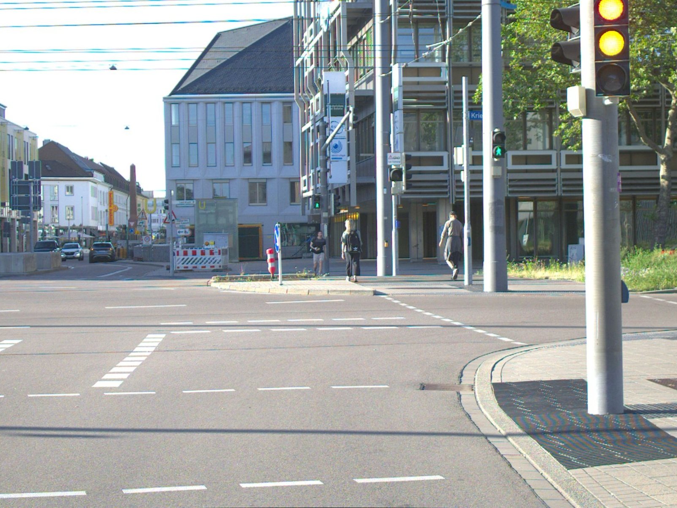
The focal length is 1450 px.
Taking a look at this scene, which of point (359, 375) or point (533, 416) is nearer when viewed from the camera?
point (533, 416)

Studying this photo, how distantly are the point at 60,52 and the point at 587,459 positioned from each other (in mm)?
26230

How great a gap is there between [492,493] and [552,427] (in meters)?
2.68

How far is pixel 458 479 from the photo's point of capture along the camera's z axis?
879 centimetres

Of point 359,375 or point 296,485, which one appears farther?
point 359,375

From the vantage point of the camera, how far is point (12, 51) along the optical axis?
33.6m

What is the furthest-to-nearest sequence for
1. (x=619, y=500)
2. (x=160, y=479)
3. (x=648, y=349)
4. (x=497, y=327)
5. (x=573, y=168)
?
(x=573, y=168)
(x=497, y=327)
(x=648, y=349)
(x=160, y=479)
(x=619, y=500)

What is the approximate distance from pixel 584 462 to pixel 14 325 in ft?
46.4

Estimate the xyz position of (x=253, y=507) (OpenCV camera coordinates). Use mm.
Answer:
(-460, 1361, 7843)

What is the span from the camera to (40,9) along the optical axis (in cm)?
3368

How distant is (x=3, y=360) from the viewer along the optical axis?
1665 cm

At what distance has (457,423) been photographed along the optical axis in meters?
11.3

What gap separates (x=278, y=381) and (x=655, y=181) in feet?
184

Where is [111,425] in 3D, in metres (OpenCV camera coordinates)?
(-1.74, 1.30, 11.07)

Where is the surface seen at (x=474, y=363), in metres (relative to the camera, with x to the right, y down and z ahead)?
(1.49, 1.19, 15.89)

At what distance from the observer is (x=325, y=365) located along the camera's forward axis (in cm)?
1558

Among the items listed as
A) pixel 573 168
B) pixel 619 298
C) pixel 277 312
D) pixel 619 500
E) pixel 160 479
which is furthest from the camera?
pixel 573 168

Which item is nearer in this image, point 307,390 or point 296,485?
point 296,485

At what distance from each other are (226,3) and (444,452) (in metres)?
25.6

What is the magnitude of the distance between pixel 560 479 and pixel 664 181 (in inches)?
2400

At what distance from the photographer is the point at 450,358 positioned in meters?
16.5

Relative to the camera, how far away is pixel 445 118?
7252 centimetres

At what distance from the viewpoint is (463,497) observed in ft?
27.1
